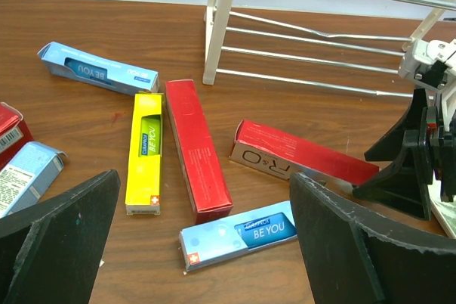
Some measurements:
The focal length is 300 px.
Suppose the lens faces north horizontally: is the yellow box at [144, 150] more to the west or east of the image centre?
west
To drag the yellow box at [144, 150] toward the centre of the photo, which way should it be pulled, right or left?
right
